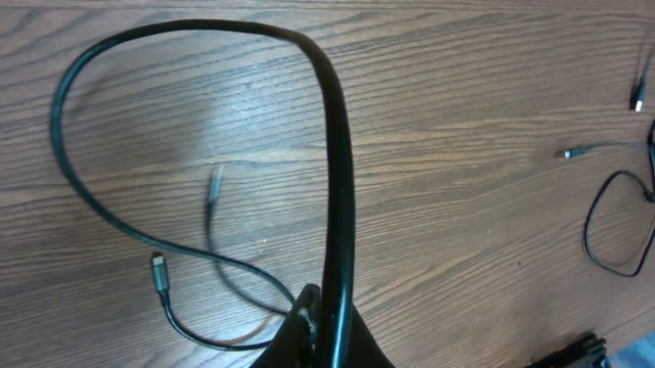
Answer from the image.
1. Camera-to-brown wood-grain worktop @ (461, 82) range, in centimeters? Round it.
37 cm
2. So how far is the brown wood-grain worktop @ (461, 82) from point (291, 162), in centimeters? Round it.
22 cm
3. Report the depth value at point (356, 111). I need it in centimeters. Round it.
33 cm
4. Estimate how far point (536, 18) lies from point (236, 303) in the physical scene. I need it in centimeters. Round it.
47 cm
5. Give me the depth of point (49, 104). I need it in centimeters. Round it.
24 cm
6. From the viewpoint of this shot, is point (291, 162) under 40 cm away? Return a boolean.
True
7. What's the spatial distance between point (49, 104) and point (273, 196), in centimeters? Round it.
18 cm
8. what is distance of point (273, 196) to the camera
I need it in centimeters. Round it.
31 cm
